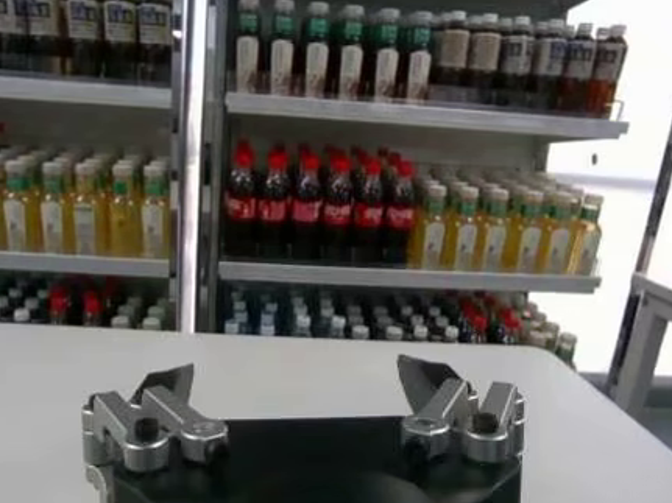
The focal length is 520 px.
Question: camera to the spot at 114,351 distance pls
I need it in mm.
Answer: 526

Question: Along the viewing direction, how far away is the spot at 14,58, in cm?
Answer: 99.0

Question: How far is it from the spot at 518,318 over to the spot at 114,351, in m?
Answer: 1.031

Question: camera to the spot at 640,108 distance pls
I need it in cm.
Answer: 172.4

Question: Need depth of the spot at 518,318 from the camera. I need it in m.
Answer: 1.301

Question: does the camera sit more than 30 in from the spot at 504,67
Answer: Yes

